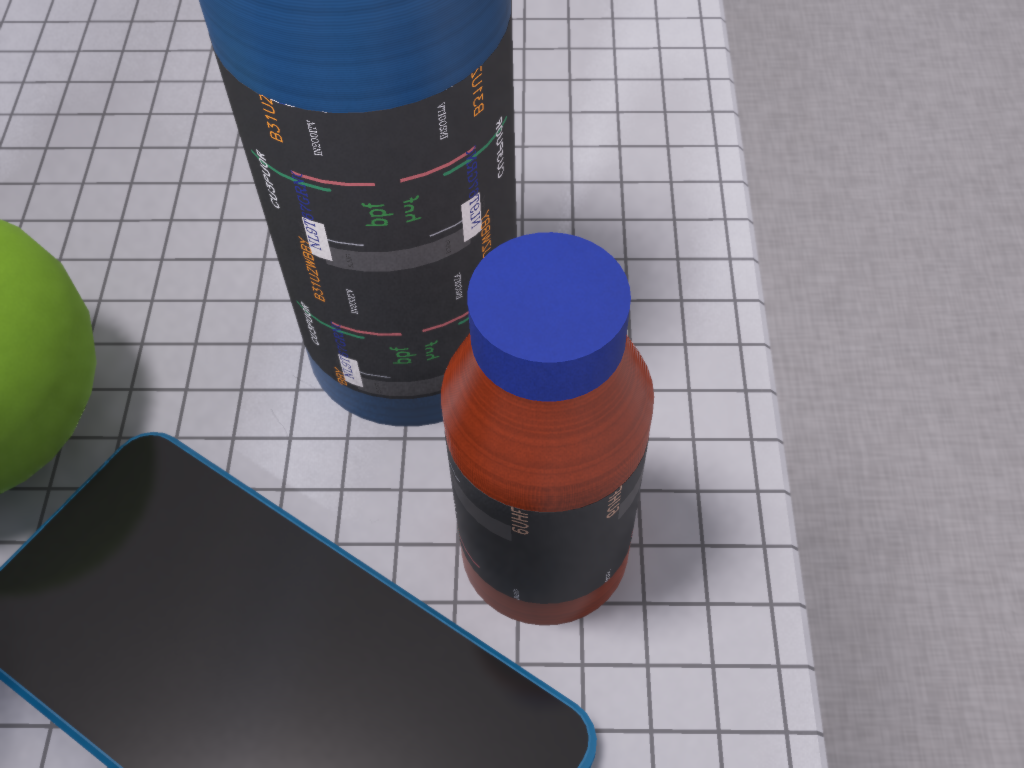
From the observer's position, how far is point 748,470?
30.6 cm

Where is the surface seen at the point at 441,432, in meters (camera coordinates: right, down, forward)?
(-0.020, 0.014, 0.315)

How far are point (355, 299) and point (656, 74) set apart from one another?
0.179 metres

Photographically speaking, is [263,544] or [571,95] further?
[571,95]

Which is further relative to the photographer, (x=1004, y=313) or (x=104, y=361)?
(x=1004, y=313)

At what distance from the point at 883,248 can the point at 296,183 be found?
142.9cm

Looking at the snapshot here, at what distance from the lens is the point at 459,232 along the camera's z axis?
254 millimetres

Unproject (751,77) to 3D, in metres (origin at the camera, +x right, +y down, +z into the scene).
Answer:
(0.375, -0.480, 1.733)

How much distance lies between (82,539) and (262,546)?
48 millimetres

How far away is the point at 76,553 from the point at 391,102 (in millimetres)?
152

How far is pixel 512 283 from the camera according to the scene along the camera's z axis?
0.671ft

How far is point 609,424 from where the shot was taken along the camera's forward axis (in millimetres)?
215

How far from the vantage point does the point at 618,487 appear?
23.1 centimetres

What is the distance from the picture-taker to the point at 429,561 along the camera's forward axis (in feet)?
0.962

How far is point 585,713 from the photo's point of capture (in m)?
0.264

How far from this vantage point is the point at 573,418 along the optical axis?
0.210m

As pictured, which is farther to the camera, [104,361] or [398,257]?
[104,361]
